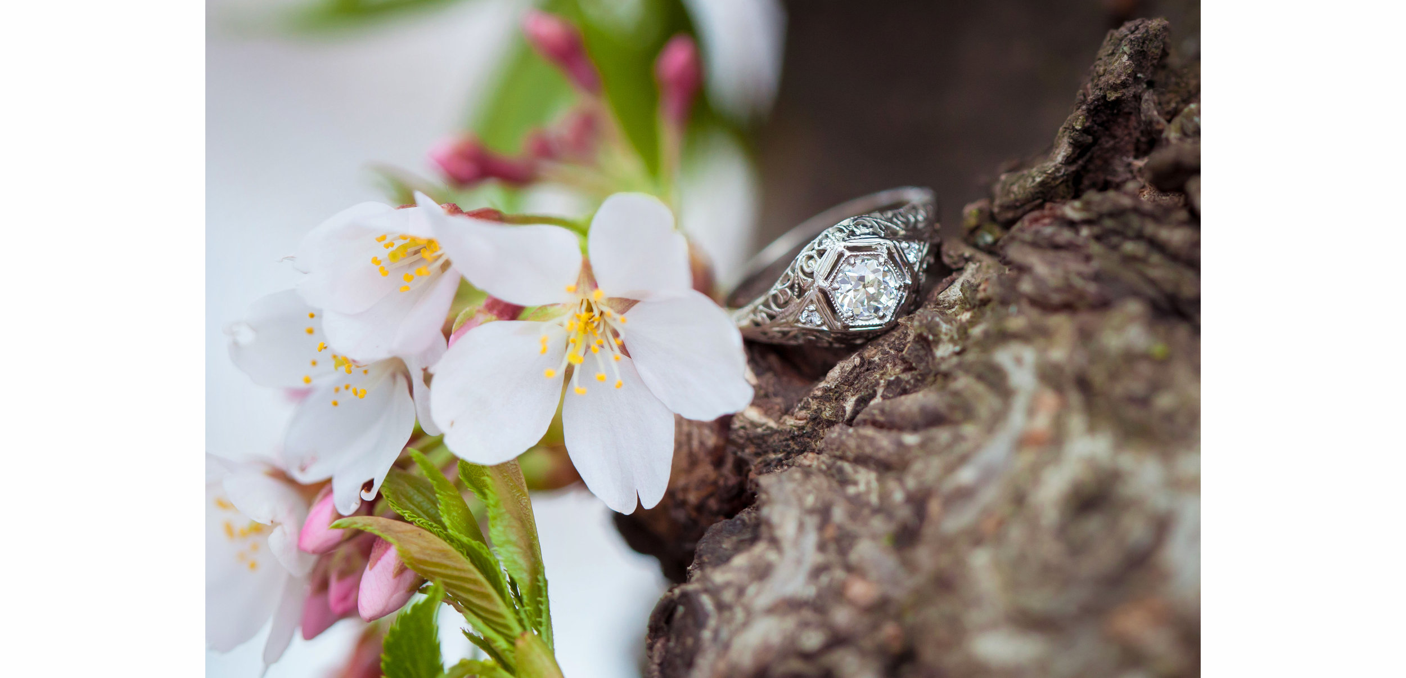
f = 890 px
Q: Report the depth difference of the spot at <1075, 36> with respect to the flower center at pixel <589, 341>. I need it in m. No need to be exact. Use a full sentence.
A: The front-to-back separation from the flower center at pixel <589, 341> back to the spot at <1075, 36> is 0.04 meters.
Q: Give me the range from the camera to the engagement ring at pixel <839, 272>. I need it in m. No need to be exact. Use a full sentence.
A: Measured from the camera, the engagement ring at pixel <839, 272> is 0.07 meters away.
Q: Along the viewing direction, how far away is the spot at <500, 441> in m? No need to be exact. Use a full sentence.
A: As far as I can tell, the spot at <500, 441> is 0.06 meters from the camera.
